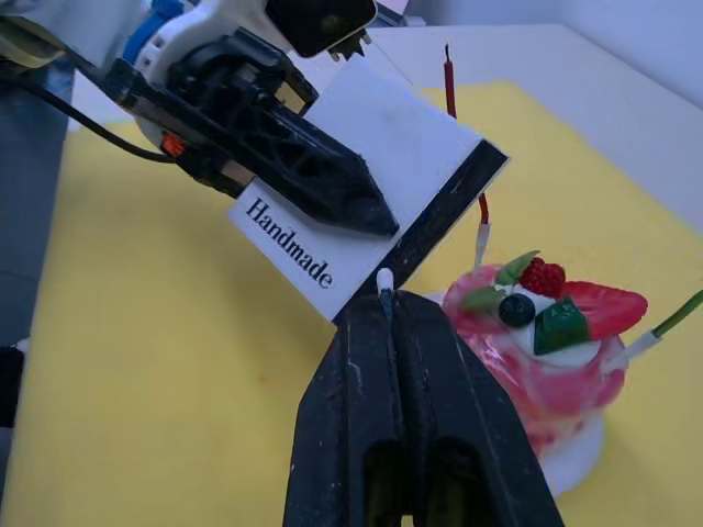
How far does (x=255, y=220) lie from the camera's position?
16.9 centimetres

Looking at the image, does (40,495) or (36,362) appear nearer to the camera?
(40,495)

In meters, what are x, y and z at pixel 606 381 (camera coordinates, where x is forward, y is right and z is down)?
(0.171, 0.103, 0.048)

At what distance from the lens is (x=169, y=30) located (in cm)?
16.8

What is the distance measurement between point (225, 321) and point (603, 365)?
0.192m

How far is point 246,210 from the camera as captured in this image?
0.563 ft

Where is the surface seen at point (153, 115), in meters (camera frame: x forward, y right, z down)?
(0.170, -0.079, -0.059)

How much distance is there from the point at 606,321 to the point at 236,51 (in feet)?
0.607

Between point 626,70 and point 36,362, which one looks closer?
point 36,362

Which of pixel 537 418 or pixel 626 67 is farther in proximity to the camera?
pixel 626 67

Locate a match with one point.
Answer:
(386, 281)

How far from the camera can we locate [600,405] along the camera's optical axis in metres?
0.172

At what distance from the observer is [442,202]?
147 mm

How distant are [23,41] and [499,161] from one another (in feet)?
0.785

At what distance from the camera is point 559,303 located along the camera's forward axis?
17.7 cm

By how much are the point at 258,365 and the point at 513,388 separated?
0.131 metres

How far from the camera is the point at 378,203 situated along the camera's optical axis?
14.8cm

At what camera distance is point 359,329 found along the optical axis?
75 mm
